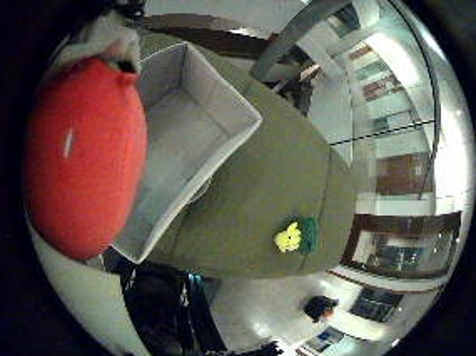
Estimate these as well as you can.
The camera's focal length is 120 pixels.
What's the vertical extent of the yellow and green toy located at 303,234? The yellow and green toy located at 303,234 rises 102 millimetres from the table.
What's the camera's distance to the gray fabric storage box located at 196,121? The gray fabric storage box located at 196,121 is at a depth of 312 millimetres.
